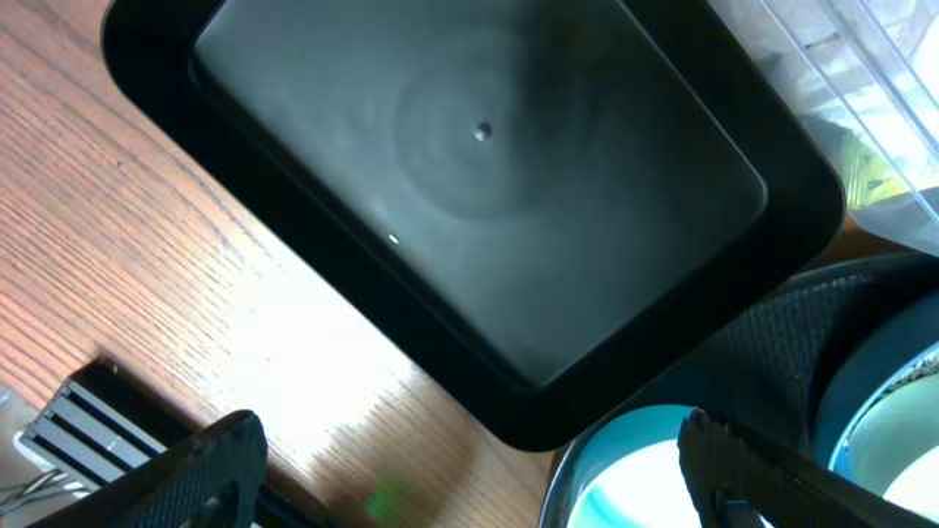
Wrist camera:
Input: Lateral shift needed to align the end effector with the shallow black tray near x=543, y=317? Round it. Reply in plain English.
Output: Maybe 4 centimetres to the right.
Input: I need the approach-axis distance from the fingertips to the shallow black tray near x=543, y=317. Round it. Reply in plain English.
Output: Looks like 15 centimetres.
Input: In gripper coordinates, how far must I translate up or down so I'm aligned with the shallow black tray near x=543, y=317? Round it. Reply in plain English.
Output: The gripper should go 7 centimetres down.
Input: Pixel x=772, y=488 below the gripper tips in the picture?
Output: Yes.
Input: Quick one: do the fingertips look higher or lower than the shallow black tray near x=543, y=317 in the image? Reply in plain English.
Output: In the image, the fingertips appear lower than the shallow black tray near x=543, y=317.
